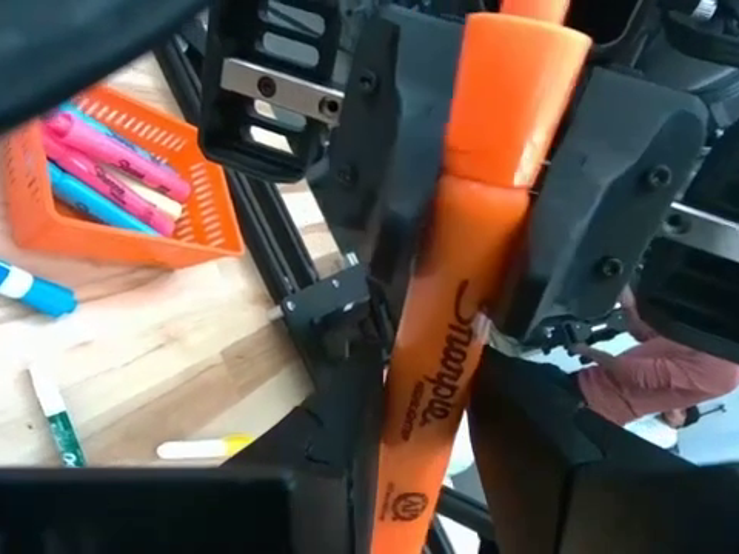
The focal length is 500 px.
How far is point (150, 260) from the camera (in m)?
0.36
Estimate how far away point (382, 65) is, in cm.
12.2
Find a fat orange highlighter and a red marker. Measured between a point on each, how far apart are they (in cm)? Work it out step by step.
Fat orange highlighter: at (521, 62), depth ≈ 7.5 cm
Red marker: at (73, 131), depth ≈ 30.6 cm
Difference across the image ≈ 22.0 cm
Depth difference = 30.6 - 7.5 = 23.1 cm
Distance = √(difference across the image² + depth difference²) = √(22.0² + 23.1²) = 31.9 cm
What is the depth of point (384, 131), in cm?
12.7
